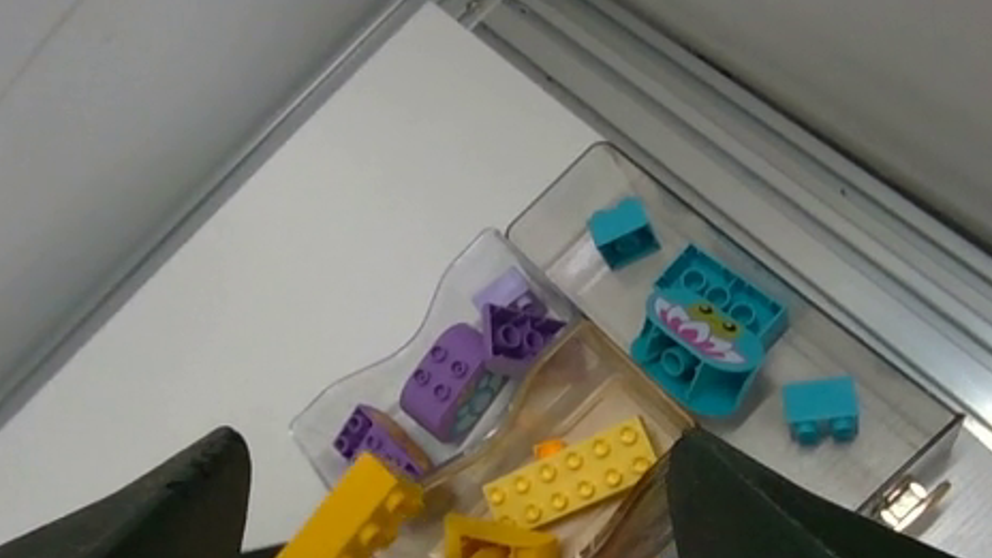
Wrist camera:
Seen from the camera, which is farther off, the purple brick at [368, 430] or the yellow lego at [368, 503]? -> purple brick
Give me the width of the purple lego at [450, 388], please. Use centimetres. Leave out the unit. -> 4.6
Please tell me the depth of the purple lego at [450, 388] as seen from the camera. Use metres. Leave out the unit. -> 0.457
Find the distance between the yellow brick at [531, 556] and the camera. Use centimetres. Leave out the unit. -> 41.5
